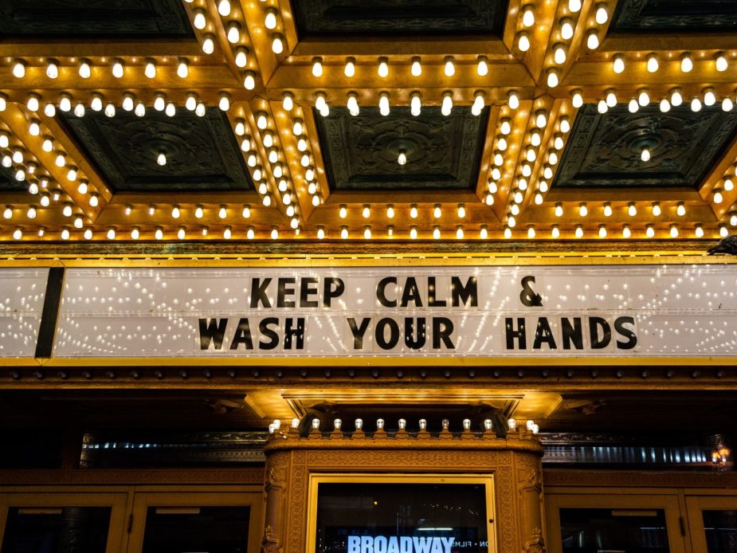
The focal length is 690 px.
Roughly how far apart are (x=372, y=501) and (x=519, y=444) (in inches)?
46.4

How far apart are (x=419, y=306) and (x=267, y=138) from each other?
1.72 meters

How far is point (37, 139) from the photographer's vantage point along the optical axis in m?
5.36

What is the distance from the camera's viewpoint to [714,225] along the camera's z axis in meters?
6.18

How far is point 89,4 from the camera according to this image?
4254mm

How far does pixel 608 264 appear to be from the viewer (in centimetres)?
539

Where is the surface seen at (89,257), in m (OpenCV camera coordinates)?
(-2.33, -0.16, 5.89)

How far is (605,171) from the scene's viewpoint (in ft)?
19.4

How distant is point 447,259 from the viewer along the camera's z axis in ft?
18.2

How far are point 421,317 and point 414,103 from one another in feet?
5.44

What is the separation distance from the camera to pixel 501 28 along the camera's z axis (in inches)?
172

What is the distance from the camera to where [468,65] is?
452 centimetres

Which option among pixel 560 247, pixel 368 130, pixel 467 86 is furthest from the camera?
pixel 560 247

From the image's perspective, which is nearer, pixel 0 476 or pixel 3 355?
pixel 3 355

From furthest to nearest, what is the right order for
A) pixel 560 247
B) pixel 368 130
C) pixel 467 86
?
pixel 560 247
pixel 368 130
pixel 467 86

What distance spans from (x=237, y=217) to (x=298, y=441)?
225 cm

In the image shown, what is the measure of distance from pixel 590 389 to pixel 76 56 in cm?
425

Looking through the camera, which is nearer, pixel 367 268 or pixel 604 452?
pixel 367 268

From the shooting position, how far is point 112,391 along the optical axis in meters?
5.49

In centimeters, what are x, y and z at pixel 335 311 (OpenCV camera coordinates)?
(-26, 27, 542)

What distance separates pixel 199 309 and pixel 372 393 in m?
1.51

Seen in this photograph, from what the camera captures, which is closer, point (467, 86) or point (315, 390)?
point (467, 86)

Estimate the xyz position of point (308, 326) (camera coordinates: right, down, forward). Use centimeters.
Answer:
(-46, 39, 540)
